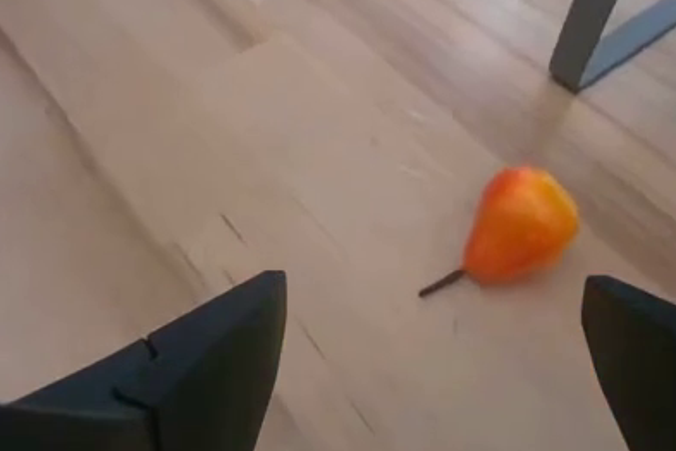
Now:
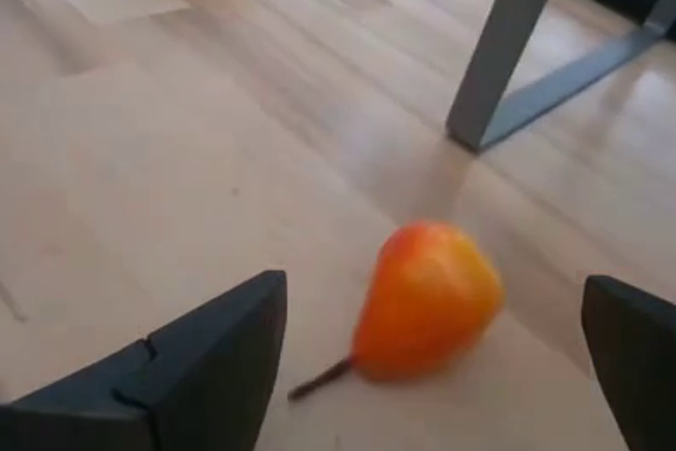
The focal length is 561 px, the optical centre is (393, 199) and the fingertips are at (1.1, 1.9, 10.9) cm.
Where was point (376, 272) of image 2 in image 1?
[480, 205]
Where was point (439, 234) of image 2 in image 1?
[529, 176]
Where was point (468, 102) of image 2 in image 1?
[568, 45]
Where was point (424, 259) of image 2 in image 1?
[516, 196]
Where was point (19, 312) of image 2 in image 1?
[239, 235]
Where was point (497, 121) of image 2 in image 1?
[597, 60]
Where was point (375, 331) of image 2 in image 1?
[479, 250]
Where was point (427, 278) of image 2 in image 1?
[518, 211]
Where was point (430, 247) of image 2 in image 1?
[522, 186]
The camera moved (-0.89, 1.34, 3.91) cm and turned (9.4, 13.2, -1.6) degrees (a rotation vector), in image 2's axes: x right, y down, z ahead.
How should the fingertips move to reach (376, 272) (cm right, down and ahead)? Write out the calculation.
In image 1: (480, 205)
Lens distortion: small
With the camera's turn undone = (480, 205) rotated by (-9.4, -13.2, 1.6) degrees = (349, 299)
Parallax in x = 349 - 376 = -27 px
Pixels from centre = 349 - 393 = -44 px
Depth = (focal length * move right - pixels from centre * move ahead) / parallax = (561 * (-0.89) - (-44) * 3.91) / (-27) = (-499.29 - (-172.04)) / (-27) = -327.25 / (-27) = 12.1 cm
Right of the camera = (x - centre x) * depth / focal length = (376 - 393) * 12.1 / 561 = -0.4 cm
Down from the camera = (y - centre y) * depth / focal length = (272 - 199) * 12.1 / 561 = 1.6 cm
Offset = (right, down, depth) - fingertips = (-0.4, 1.6, 12.1) - (1.1, 1.9, 10.9) = (-1.5, -0.3, 1.2) cm
Between the fingers? maybe
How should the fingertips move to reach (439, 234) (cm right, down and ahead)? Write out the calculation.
In image 1: (529, 176)
Lens distortion: small
With the camera's turn undone = (529, 176) rotated by (-9.4, -13.2, 1.6) degrees = (397, 270)
Parallax in x = 397 - 439 = -42 px
Pixels from centre = 397 - 393 = 4 px
Depth = (focal length * move right - pixels from centre * move ahead) / parallax = (561 * (-0.89) - 4 * 3.91) / (-42) = (-499.29 - 15.64) / (-42) = -514.93 / (-42) = 12.3 cm
Right of the camera = (x - centre x) * depth / focal length = (439 - 393) * 12.3 / 561 = 1.0 cm
Down from the camera = (y - centre y) * depth / focal length = (234 - 199) * 12.3 / 561 = 0.8 cm
Offset = (right, down, depth) - fingertips = (1.0, 0.8, 12.3) - (1.1, 1.9, 10.9) = (-0.1, -1.1, 1.4) cm
Between the fingers? no
